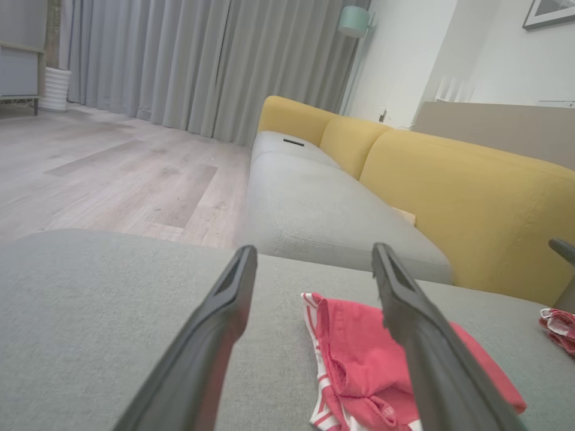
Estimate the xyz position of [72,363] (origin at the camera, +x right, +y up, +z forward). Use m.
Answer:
(-0.172, -0.119, 0.236)

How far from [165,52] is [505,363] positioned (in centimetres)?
398.6

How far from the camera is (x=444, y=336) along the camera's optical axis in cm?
6.4

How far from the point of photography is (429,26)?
1.965 m

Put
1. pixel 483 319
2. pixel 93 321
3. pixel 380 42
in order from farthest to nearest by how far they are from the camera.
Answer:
pixel 380 42
pixel 483 319
pixel 93 321

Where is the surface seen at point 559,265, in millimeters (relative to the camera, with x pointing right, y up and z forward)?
(753, -138, 729)

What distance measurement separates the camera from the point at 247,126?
147.95 inches

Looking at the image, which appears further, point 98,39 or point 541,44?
point 98,39

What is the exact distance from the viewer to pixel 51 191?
52.25 inches

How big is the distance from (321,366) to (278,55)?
150.37 inches

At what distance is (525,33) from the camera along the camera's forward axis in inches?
57.83

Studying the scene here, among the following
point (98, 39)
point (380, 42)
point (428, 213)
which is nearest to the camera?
point (428, 213)

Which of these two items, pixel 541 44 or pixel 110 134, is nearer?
pixel 541 44

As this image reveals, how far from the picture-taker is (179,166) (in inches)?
87.31

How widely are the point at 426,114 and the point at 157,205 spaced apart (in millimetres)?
1652

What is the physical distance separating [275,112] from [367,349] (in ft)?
9.501

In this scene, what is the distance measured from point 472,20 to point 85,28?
3657 millimetres

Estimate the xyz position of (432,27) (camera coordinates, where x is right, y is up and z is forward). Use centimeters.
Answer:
(97.4, 126.8, 191.3)

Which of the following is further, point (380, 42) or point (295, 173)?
point (380, 42)

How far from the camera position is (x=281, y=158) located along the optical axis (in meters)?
1.489

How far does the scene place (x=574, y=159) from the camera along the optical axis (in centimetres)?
85.1

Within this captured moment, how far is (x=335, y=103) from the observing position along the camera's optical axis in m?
3.753

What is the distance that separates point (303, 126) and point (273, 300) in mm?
2737
